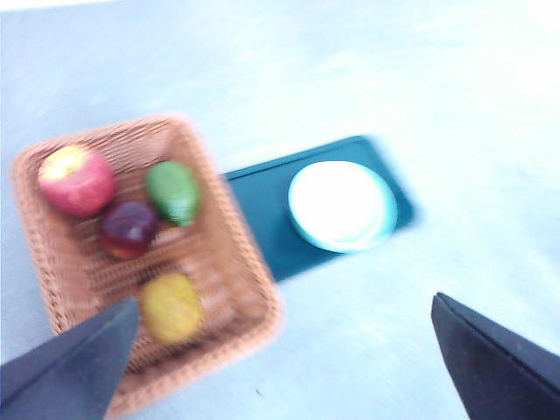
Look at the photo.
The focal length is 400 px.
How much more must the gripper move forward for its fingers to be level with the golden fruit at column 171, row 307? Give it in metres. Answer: That'd be 0.221 m.
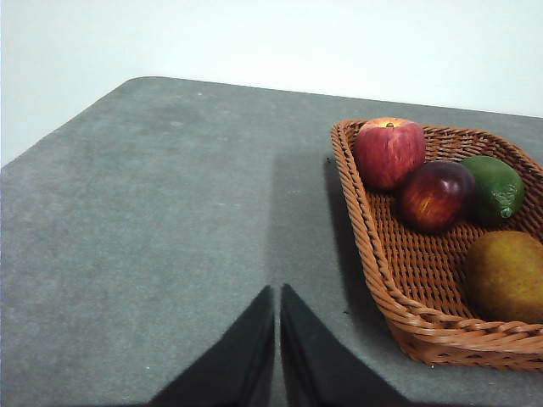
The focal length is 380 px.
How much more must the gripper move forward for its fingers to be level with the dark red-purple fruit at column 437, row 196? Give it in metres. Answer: That'd be 0.194 m.
